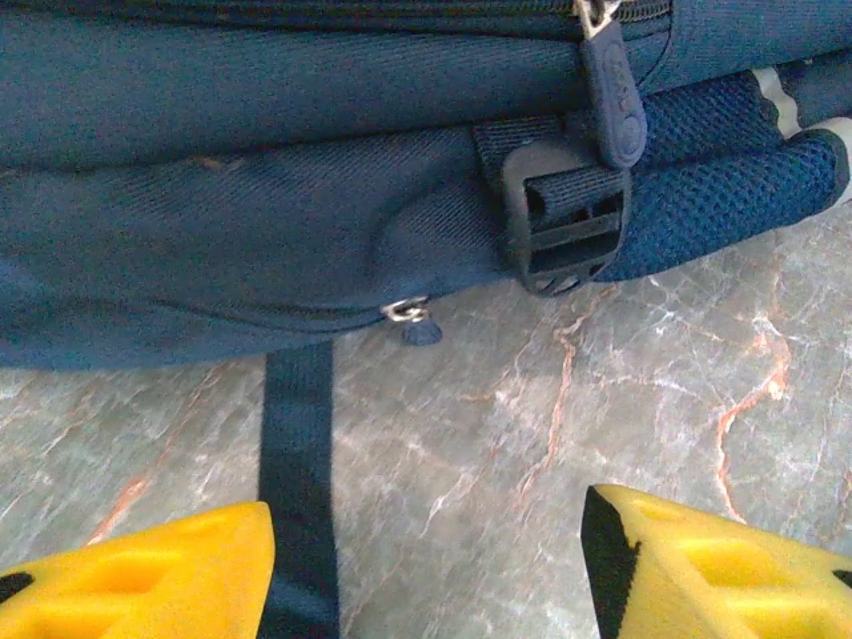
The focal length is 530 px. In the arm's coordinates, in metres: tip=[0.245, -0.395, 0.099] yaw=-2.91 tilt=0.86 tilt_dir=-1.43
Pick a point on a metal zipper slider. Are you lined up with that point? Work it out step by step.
Metal zipper slider: at (617, 103)
Where the gripper would land if lowered vertically: (403, 528)
Gap right in the image ≈ 0.039 m
Gap up in the image ≈ 0.080 m
Image right, in the arm's axes = (cos(yaw), sin(yaw)) = (cos(-2.91), sin(-2.91)) = (-0.973, -0.230)
Image up, in the arm's axes = (-sin(yaw), cos(yaw)) = (0.230, -0.973)
Move = gap right × image right + gap up × image up = 0.039 × (-0.973, -0.230) + 0.080 × (0.230, -0.973) = (-0.020, -0.087) m
New position = tip + move = (0.245, -0.395) + (-0.020, -0.087) = (0.225, -0.482) m
Length of the move = √((-0.020)² + (-0.087)²) = 0.089 m
Lined up (within 0.02 m)? 0.089 ≥ 0.02, so no
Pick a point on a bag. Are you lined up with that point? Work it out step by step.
Bag: at (237, 179)
Where the gripper would land if lowered vertically: (403, 528)
Gap right in the image ≈ -0.039 m
Gap up in the image ≈ 0.065 m
Image right, in the arm's axes = (cos(yaw), sin(yaw)) = (cos(-2.91), sin(-2.91)) = (-0.973, -0.230)
Image up, in the arm's axes = (-sin(yaw), cos(yaw)) = (0.230, -0.973)
Move = gap right × image right + gap up × image up = -0.039 × (-0.973, -0.230) + 0.065 × (0.230, -0.973) = (0.053, -0.054) m
New position = tip + move = (0.245, -0.395) + (0.053, -0.054) = (0.298, -0.449) m
Length of the move = √(0.053² + (-0.054)²) = 0.076 m
Lined up (within 0.02 m)? 0.076 ≥ 0.02, so no
